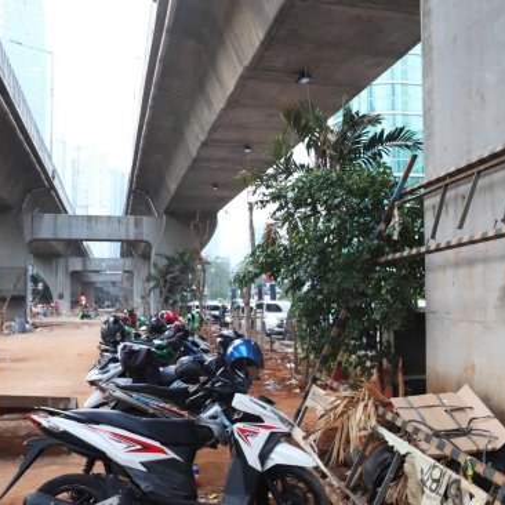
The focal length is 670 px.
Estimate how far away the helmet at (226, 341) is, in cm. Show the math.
Opposite edges: (218, 352), (240, 332)
Actual size ≈ 21.9 cm
Size in pixels = √((240 − 218)² + (352 − 332)²) = 30 px
Distance = focal length × actual size ÷ size in pixels = 670 × 21.9 ÷ 30 = 489.1 cm
